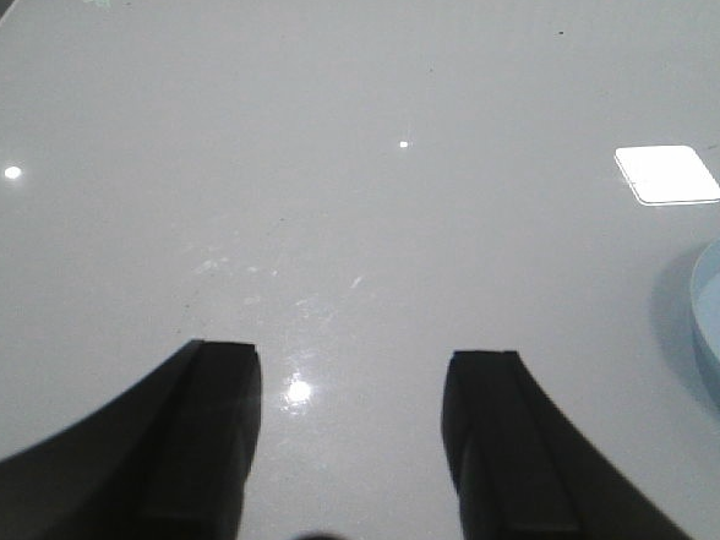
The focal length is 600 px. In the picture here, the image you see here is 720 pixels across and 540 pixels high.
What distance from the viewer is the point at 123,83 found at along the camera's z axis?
1.941ft

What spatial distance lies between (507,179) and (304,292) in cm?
19.7

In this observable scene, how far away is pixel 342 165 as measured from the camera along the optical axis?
500 millimetres

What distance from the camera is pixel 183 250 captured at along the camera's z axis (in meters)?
0.43

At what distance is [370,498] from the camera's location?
12.33 inches

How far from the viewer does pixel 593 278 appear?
412mm

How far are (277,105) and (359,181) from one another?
138 mm

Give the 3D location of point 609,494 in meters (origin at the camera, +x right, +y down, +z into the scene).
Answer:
(0.032, 0.028, 0.078)

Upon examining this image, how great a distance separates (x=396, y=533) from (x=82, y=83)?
51.8 centimetres

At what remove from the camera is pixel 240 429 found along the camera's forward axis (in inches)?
3.72

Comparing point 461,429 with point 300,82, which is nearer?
point 461,429

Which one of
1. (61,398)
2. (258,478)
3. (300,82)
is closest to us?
(258,478)

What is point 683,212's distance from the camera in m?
0.46

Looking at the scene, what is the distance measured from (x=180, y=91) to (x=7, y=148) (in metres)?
0.16

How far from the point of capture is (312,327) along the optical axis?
386 mm

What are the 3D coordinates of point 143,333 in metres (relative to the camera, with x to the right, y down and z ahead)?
(-0.137, 0.040, 0.384)

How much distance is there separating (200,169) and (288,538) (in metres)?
0.31

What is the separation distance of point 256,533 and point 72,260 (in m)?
0.24

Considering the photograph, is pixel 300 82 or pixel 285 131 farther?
pixel 300 82

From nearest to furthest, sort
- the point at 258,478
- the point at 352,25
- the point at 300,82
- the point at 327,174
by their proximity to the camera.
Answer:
1. the point at 258,478
2. the point at 327,174
3. the point at 300,82
4. the point at 352,25

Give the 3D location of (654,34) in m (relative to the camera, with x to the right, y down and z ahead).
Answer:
(0.319, -0.255, 0.649)

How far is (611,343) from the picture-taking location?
1.233 feet

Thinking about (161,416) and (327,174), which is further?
(327,174)
